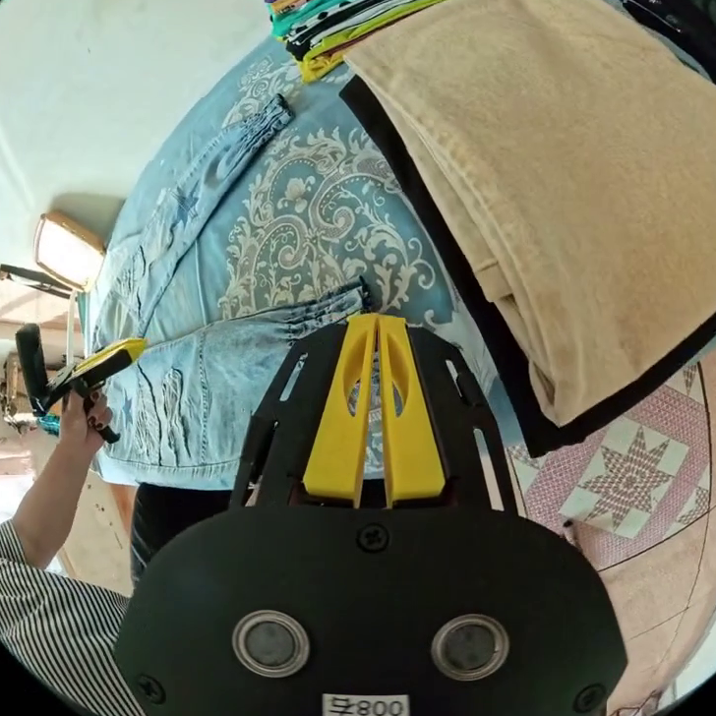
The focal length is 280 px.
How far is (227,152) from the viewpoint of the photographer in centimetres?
38.6

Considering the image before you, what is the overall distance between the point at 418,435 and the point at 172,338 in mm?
528

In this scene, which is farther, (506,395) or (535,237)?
(506,395)

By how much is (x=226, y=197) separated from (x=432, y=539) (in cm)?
50.7

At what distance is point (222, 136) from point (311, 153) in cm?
30.9

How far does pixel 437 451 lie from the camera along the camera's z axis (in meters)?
0.070

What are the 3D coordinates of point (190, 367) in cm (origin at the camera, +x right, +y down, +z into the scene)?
(-26.6, 2.0, 39.6)

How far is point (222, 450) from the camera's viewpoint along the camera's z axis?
36.0 cm

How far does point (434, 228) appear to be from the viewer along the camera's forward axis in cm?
16.9

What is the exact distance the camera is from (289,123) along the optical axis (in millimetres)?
320

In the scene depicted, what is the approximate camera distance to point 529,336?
0.405 feet

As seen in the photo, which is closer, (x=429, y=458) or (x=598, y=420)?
(x=429, y=458)

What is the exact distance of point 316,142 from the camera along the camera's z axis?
0.293 meters

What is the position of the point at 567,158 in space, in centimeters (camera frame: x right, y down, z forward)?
(11.8, -10.9, 10.0)

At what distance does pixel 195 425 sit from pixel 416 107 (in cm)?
47.6

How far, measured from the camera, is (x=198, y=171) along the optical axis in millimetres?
448

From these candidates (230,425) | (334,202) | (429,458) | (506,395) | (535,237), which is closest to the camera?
(429,458)

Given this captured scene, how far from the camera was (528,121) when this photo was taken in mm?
102

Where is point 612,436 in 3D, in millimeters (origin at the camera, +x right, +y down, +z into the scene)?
(668, 233, 530)

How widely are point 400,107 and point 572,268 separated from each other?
146 millimetres

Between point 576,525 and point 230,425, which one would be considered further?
point 576,525

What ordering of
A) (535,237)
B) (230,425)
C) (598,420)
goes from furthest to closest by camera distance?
(230,425) > (598,420) > (535,237)

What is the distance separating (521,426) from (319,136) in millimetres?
396
